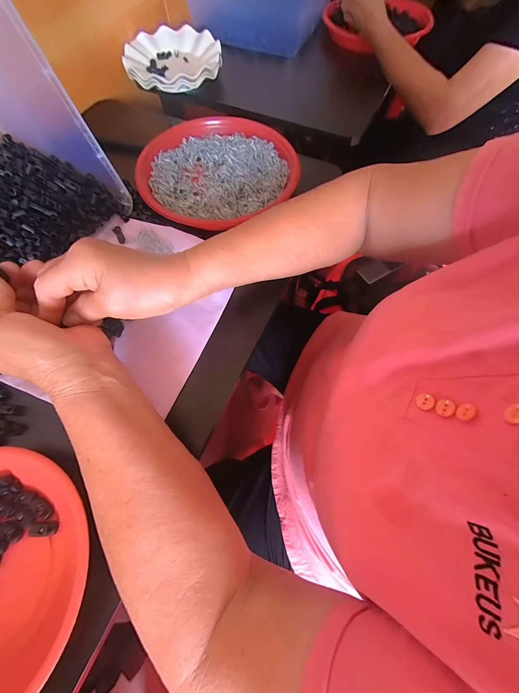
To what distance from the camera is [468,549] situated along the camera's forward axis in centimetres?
13.3

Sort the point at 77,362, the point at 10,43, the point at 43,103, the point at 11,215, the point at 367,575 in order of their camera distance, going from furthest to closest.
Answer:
the point at 11,215
the point at 43,103
the point at 10,43
the point at 77,362
the point at 367,575

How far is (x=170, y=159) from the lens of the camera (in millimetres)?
416

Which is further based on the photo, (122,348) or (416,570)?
(122,348)

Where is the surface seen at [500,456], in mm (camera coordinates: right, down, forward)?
(130, 59, 141)

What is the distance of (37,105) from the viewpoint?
290 mm

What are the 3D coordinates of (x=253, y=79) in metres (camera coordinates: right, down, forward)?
(-0.014, -0.596, 0.582)

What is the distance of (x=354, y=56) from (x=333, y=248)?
0.603m

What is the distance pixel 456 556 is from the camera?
0.446 ft

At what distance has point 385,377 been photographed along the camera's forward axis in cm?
21.4

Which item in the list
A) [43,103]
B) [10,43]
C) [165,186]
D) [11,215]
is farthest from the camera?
[165,186]

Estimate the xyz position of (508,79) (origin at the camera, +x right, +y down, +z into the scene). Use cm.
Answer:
(43.0, -45.9, 45.0)

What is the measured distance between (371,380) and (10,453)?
1.082 ft

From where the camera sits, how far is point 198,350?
0.302 meters

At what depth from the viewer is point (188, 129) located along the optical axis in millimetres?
435

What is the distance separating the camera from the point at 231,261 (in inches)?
9.57

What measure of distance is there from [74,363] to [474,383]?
286 millimetres

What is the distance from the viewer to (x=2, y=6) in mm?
219

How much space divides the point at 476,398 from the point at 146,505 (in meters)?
0.235

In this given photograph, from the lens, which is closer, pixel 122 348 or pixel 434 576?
pixel 434 576

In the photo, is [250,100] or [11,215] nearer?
[11,215]

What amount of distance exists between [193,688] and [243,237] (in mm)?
328

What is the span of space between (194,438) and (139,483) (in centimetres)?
9.5
